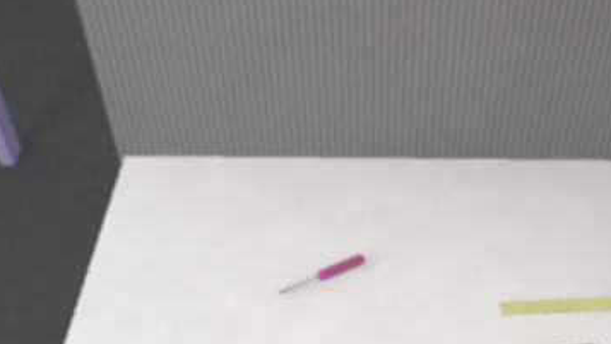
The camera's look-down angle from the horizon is 41 degrees.
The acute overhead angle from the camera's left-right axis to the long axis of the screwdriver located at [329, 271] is 26 degrees.
